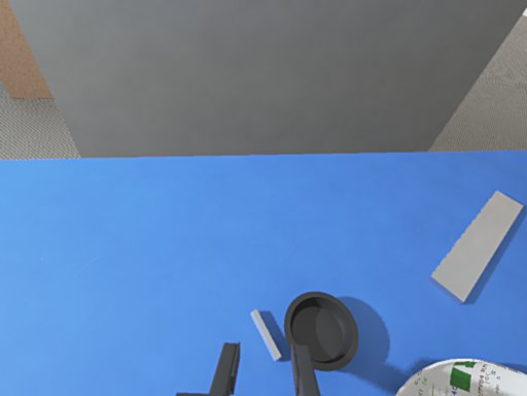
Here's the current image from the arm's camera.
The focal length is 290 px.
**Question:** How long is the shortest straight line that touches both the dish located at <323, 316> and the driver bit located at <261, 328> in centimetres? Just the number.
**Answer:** 0.7

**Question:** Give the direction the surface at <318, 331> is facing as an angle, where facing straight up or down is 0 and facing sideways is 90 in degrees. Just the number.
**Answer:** 0

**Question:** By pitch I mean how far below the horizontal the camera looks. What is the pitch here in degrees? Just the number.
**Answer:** 48

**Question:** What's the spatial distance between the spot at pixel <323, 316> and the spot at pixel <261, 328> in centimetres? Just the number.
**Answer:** 5.0

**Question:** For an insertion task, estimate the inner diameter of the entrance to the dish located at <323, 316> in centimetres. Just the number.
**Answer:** 4.5

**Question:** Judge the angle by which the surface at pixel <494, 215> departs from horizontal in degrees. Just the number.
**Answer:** 0

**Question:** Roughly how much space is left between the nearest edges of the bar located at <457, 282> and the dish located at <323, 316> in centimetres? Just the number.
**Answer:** 9.3

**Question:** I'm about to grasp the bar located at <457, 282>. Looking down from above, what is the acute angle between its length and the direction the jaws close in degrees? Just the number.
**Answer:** 44

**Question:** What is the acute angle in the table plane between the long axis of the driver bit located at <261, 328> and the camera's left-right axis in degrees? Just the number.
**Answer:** 61

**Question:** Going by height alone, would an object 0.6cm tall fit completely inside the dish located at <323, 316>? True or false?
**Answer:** true

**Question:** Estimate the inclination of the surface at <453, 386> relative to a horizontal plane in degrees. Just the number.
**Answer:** 26

